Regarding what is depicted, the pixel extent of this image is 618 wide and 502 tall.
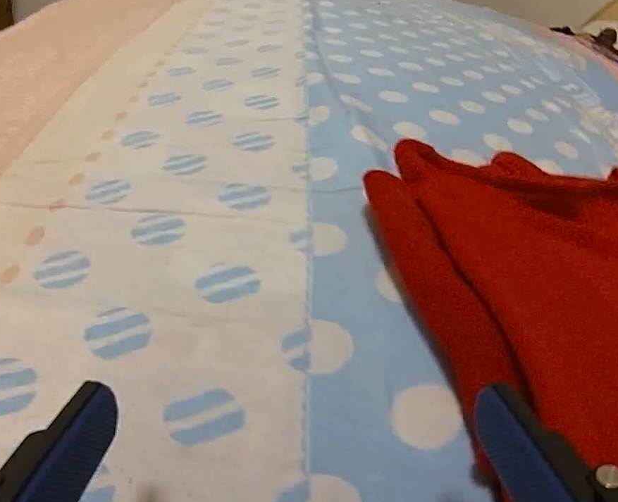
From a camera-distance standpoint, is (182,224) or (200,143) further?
(200,143)

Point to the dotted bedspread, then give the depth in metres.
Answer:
(192, 219), 0.238 metres

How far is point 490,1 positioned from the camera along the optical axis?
1.860 metres

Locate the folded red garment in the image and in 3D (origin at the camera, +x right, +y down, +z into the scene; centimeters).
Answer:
(600, 303), at (16.5, 2.9, 20.1)

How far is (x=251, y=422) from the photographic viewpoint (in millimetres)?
155

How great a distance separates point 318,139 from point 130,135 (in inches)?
5.72

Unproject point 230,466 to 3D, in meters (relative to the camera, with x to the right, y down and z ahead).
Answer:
(-0.028, 0.078, 0.140)

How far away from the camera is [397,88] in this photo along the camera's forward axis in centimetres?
42.5

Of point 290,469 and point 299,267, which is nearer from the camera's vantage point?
point 290,469

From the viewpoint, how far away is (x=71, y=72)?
390 mm

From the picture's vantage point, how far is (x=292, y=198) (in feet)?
0.866

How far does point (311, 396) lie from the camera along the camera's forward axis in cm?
16.7

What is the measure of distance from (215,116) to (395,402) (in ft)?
0.873

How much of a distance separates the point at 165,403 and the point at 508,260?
180 mm

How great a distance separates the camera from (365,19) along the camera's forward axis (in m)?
0.660

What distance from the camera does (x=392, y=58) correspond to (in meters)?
0.508

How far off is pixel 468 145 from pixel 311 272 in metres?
0.218

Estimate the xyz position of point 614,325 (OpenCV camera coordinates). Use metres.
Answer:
(0.166, 0.039, 0.188)

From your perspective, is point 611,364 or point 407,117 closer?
point 611,364
